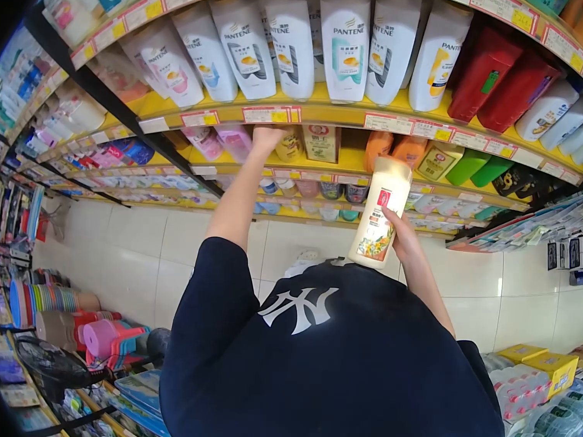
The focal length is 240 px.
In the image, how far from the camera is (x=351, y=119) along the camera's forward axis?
1.273ft

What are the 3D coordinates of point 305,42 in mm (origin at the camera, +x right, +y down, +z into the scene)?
(12, -244, 261)

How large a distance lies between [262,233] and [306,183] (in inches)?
27.19

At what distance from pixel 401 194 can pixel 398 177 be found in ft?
0.107

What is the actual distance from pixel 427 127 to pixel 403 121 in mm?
46

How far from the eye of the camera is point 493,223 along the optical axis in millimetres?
726

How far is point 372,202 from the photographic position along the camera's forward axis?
42.7 cm

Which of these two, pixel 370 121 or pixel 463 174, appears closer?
pixel 370 121

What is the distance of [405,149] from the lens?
1.532 feet

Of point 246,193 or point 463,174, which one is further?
point 463,174

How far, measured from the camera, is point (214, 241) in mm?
306

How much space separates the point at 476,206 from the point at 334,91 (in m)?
0.684

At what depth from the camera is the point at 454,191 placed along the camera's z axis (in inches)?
22.21

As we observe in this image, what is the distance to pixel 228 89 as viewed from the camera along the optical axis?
378 mm

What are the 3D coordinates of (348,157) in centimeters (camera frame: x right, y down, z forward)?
(15.9, -17.3, 63.6)

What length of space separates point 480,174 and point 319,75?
517 mm

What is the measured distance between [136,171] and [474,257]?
1910 millimetres

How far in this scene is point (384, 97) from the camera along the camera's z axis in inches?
13.04

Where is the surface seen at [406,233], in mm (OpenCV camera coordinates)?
(205, 26, 387)

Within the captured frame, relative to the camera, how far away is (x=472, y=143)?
1.086 ft
